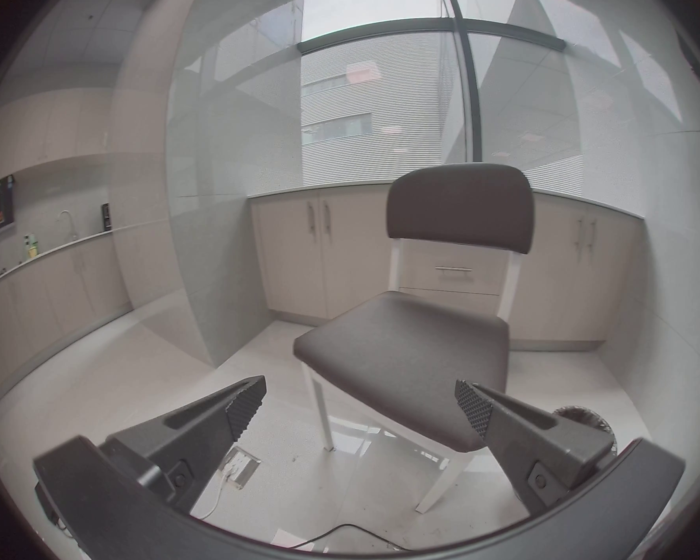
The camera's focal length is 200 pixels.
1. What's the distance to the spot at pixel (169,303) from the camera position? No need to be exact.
81 centimetres
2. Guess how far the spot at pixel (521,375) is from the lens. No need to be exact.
71 centimetres
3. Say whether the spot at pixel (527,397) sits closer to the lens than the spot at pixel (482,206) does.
no
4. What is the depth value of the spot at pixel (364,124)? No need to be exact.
114 centimetres
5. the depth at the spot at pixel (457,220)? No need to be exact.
45 centimetres
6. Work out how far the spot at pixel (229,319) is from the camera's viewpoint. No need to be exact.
94 centimetres
